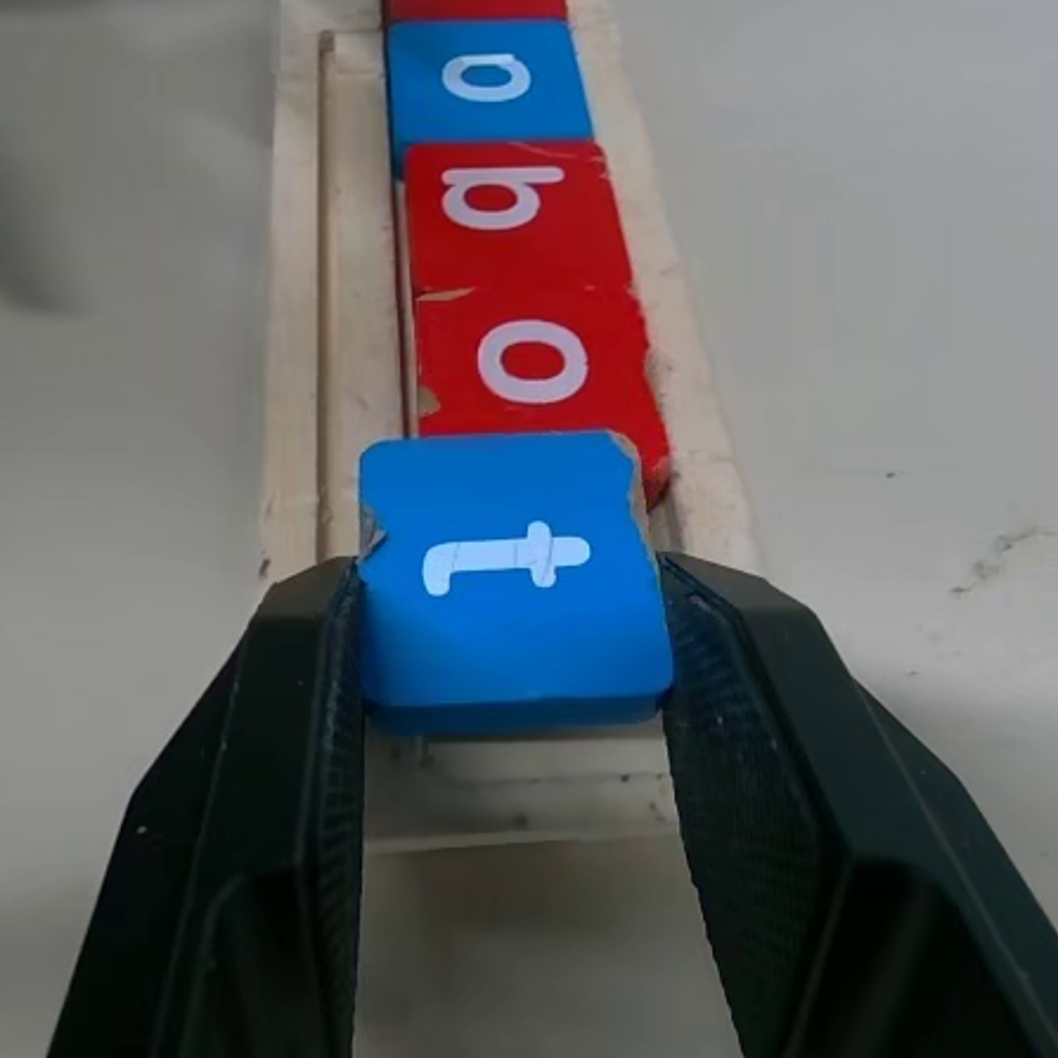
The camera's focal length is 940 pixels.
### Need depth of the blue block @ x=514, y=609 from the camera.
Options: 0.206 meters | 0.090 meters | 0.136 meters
0.090 meters

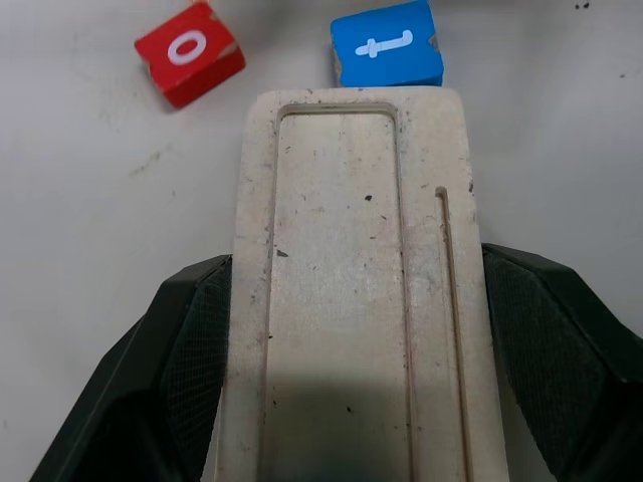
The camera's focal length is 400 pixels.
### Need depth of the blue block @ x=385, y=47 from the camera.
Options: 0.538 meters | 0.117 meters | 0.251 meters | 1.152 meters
0.117 meters

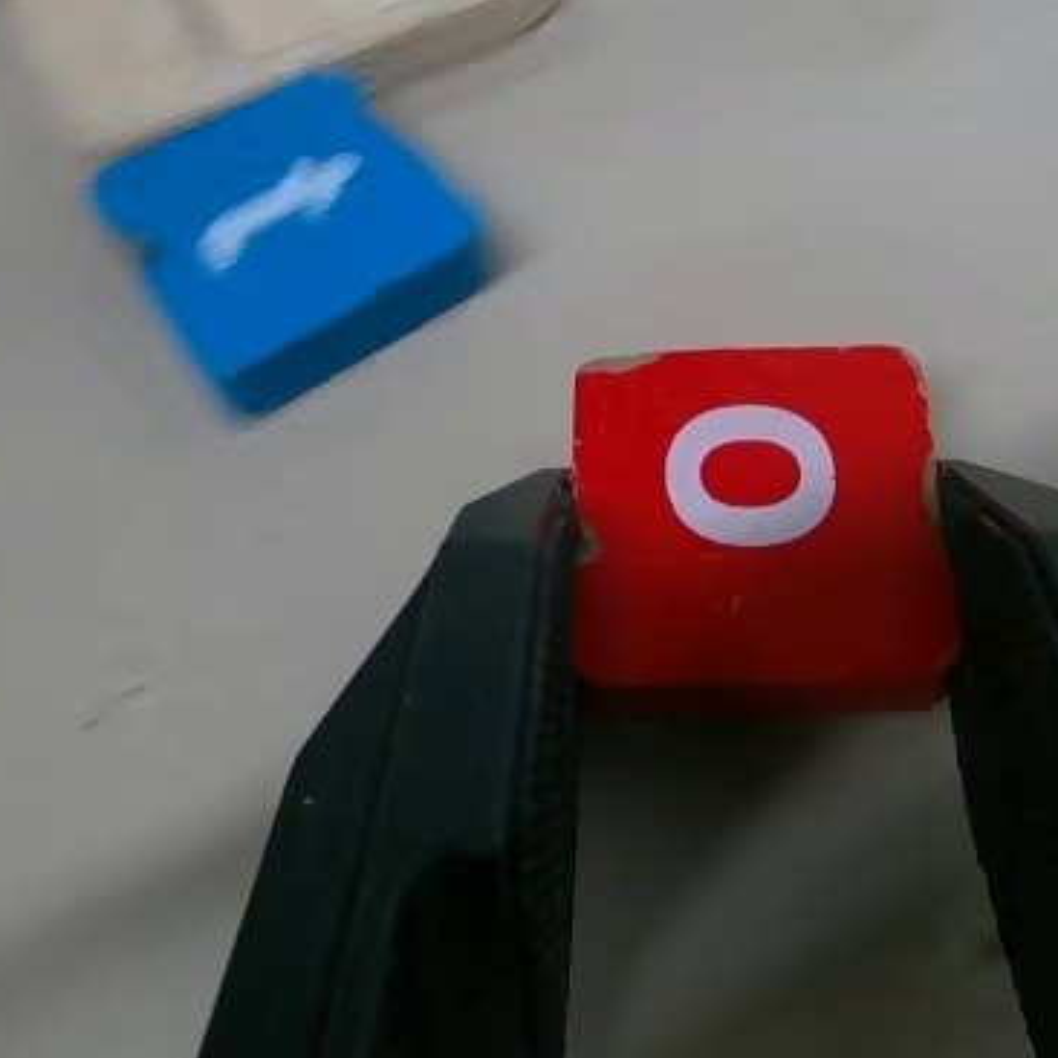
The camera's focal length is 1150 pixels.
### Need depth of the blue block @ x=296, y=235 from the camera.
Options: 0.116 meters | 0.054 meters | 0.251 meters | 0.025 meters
0.116 meters

